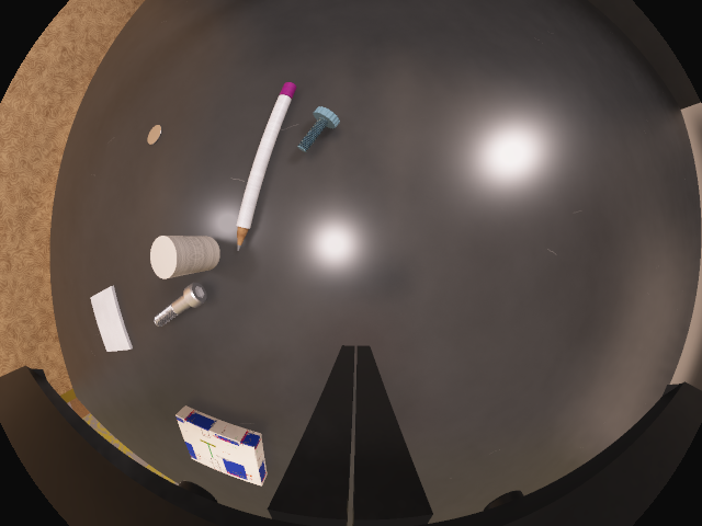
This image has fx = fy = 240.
> How far is the bolt at x=324, y=121 from me, looking through this camera? A rough figure will do.
14 cm
> Report the depth value at the spot at x=485, y=258. A rough figure will do.
16 cm
> How far does the pen at x=262, y=161 sit from the bolt at x=324, y=121? A rough figure will do.
5 cm
> Is the coin at x=155, y=134 out past 8 cm from the camera? Answer yes or no.
yes
> Which sits closer to the camera, the tile at x=110, y=320 or the cylinder at x=183, y=255, in this frame?
the cylinder
> Work out how far the box at x=223, y=445 is from the camera's viewpoint. A rough figure will do.
16 cm
> How far does the pen at x=262, y=161 lie from the point of view of this shot? A rough figure will do.
15 cm
> Work out how far the spot at x=267, y=328 is from the cylinder at x=183, y=255. A rough figure will do.
8 cm
